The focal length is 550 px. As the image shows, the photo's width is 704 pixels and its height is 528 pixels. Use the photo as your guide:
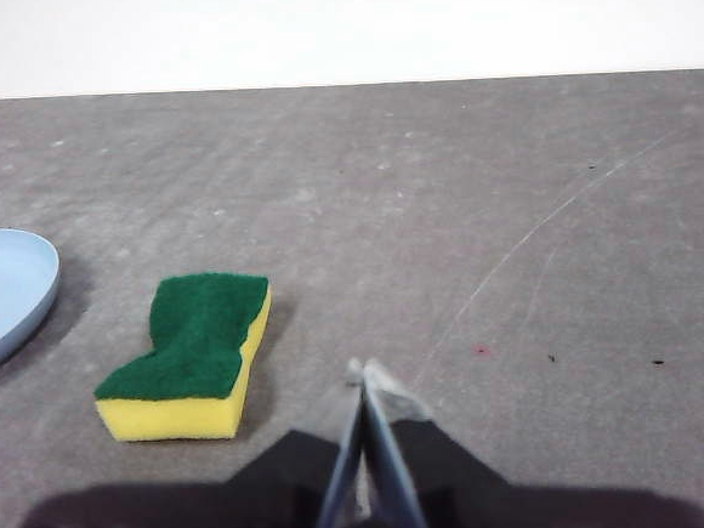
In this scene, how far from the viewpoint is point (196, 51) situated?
78.2 cm

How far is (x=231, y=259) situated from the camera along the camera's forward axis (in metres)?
0.415

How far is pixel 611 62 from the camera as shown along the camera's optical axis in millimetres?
693

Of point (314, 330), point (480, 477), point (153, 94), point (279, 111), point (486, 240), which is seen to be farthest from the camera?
point (153, 94)

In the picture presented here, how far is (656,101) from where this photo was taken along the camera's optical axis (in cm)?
59.9

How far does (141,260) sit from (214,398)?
0.211m

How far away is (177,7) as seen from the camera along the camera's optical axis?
75.3 centimetres

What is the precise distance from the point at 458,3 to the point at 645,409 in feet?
1.913

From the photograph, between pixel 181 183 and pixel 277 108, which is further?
pixel 277 108

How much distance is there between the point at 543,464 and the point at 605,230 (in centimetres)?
21.4

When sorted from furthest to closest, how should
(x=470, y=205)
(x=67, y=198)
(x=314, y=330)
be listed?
(x=67, y=198)
(x=470, y=205)
(x=314, y=330)

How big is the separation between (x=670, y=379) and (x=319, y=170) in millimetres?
357

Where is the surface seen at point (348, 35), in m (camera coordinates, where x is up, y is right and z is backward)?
(0.303, -0.004, -0.733)

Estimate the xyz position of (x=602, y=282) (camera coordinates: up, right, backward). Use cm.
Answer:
(-1.2, 15.9, -34.5)

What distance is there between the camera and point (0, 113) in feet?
2.682

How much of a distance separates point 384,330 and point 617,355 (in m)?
0.129

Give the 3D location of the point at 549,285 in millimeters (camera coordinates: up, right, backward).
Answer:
(-14, 126, -347)

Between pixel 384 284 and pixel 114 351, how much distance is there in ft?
0.570

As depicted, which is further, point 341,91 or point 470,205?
point 341,91

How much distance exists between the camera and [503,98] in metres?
0.658

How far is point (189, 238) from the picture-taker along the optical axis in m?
0.448

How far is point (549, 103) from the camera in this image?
62.6 cm

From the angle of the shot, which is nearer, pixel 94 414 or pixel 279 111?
pixel 94 414
